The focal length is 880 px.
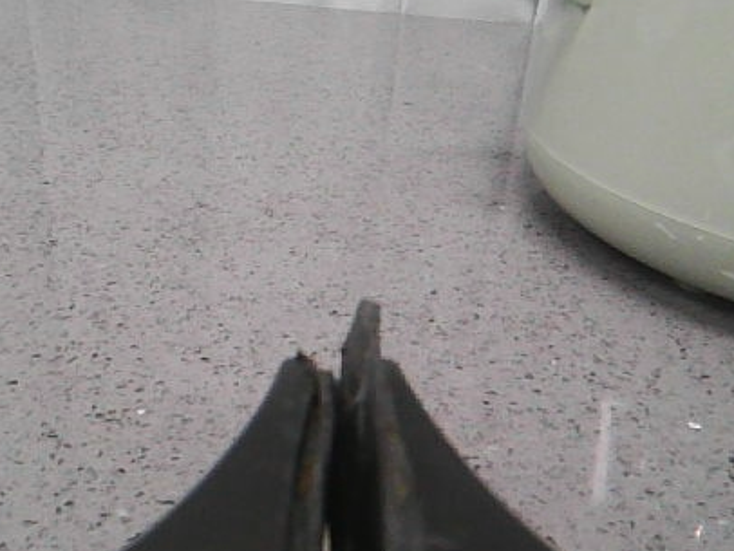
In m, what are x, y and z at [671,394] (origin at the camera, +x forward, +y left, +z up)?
(0.279, -0.094, -0.036)

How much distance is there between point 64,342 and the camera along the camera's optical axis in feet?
0.893

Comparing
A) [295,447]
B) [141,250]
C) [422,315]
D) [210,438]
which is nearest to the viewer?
[295,447]

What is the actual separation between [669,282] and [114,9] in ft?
1.619

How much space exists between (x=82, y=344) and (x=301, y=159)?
18.1 centimetres

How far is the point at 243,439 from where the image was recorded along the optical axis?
0.098 metres

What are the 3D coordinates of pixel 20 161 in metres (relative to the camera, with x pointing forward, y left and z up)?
(0.393, 0.155, 0.051)

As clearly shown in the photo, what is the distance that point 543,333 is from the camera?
0.303 m

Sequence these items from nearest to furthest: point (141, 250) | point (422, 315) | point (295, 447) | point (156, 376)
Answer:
point (295, 447), point (156, 376), point (422, 315), point (141, 250)

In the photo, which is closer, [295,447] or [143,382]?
[295,447]

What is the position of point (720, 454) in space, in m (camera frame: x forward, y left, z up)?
(0.255, -0.099, -0.050)

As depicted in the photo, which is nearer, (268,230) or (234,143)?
(268,230)

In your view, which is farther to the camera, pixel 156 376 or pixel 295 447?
pixel 156 376

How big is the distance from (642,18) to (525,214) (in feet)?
0.358

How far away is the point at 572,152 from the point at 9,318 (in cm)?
21.1

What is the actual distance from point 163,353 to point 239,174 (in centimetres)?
14.9

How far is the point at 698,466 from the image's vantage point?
250 mm

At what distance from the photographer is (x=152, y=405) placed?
0.818 feet

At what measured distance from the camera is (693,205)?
304 mm

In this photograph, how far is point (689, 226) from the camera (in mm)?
307

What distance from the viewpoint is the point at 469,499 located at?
85mm

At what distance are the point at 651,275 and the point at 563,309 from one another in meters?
0.053

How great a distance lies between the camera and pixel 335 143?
0.452m
